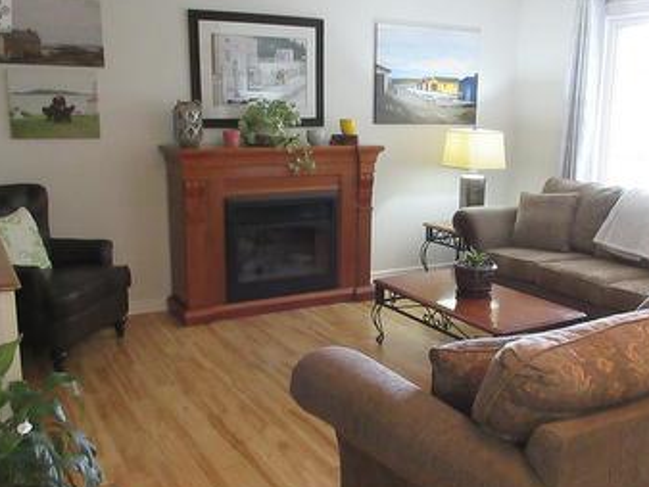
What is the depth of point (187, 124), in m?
4.355
